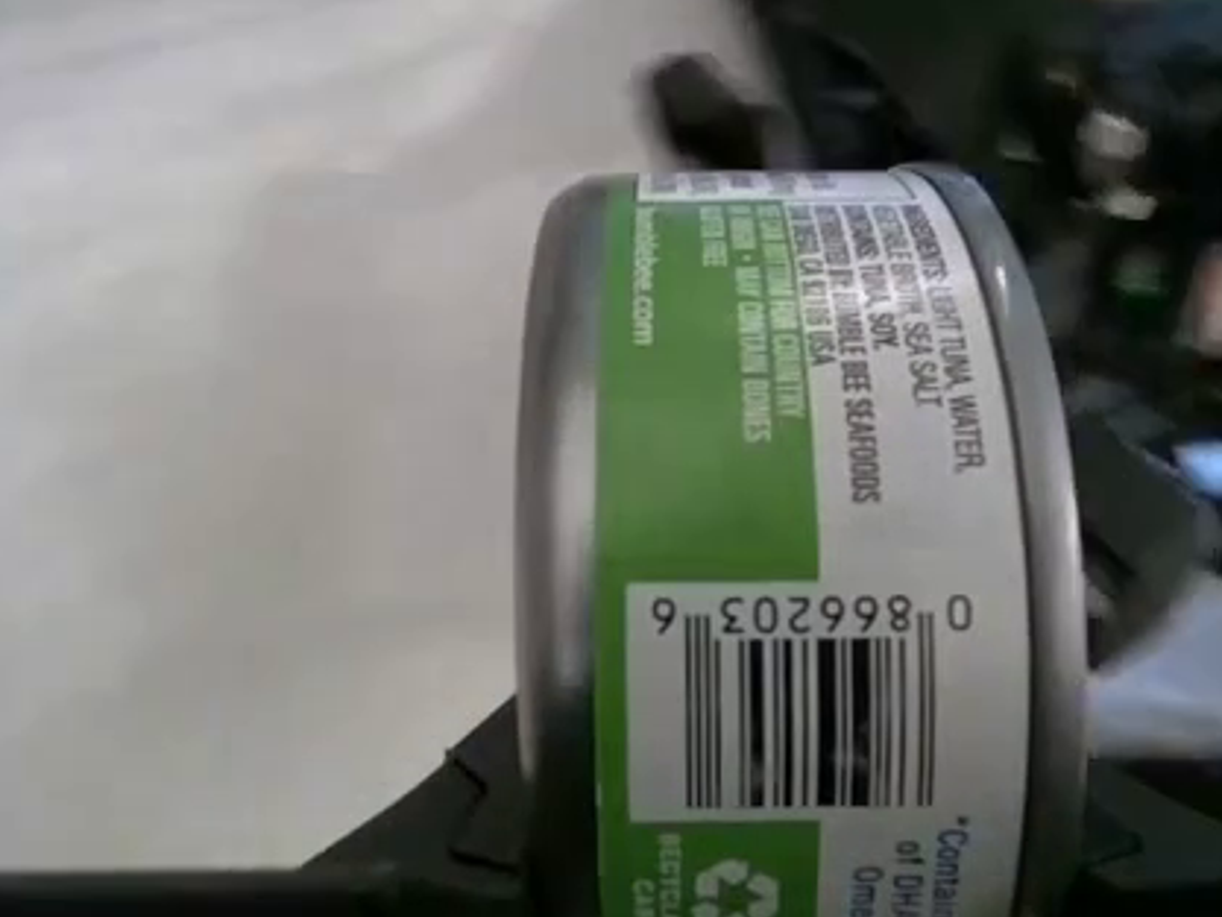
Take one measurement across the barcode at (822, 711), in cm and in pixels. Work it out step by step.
Physical size ~ 1.5 cm
Edge pixels: (688, 713), (934, 710)
Size in pixels = sqrt((934 - 688)**2 + (713 - 710)**2) = 246 px
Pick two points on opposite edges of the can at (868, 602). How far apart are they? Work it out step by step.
Physical size ~ 3.5 cm
Edge pixels: (517, 605), (1082, 601)
Size in pixels = sqrt((1082 - 517)**2 + (605 - 601)**2) = 565 px
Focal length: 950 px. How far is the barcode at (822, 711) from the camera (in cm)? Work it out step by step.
Distance = focal length * physical size / size in pixels = 950 * 1.5 / 246 = 5.8 cm
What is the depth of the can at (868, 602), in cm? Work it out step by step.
Distance = focal length * physical size / size in pixels = 950 * 3.5 / 565 = 5.9 cm
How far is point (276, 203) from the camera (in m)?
0.253
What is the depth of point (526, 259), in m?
0.328
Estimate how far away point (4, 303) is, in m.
0.197
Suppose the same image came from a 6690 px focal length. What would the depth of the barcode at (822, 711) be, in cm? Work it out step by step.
Distance = focal length * physical size / size in pixels = 6690 * 1.5 / 246 = 40.8 cm
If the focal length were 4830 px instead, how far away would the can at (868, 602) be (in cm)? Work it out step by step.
Distance = focal length * physical size / size in pixels = 4830 * 3.5 / 565 = 29.9 cm
